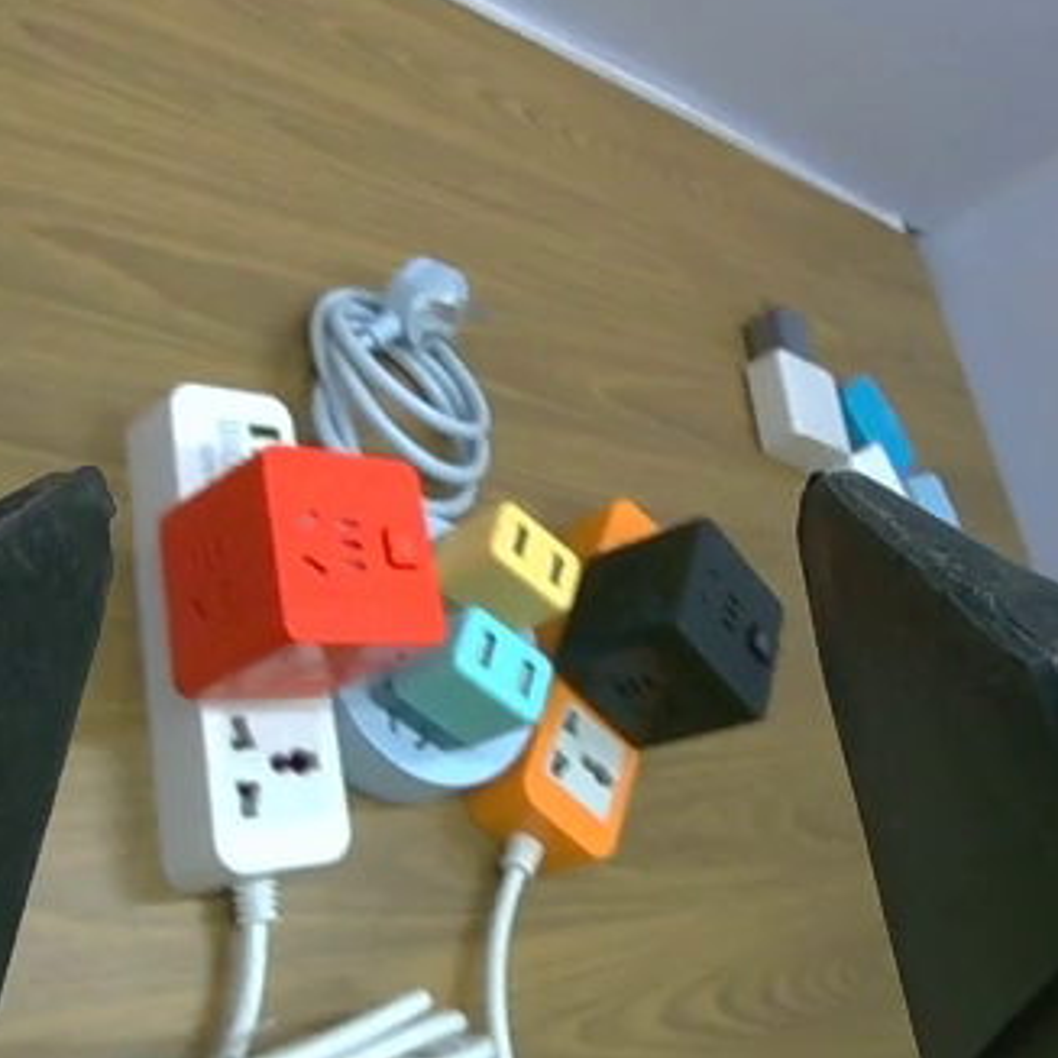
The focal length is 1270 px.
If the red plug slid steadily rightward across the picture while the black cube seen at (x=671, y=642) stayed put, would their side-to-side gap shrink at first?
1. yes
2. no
1. yes
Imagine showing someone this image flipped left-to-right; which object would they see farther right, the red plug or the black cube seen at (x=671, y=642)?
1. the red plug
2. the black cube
1. the red plug
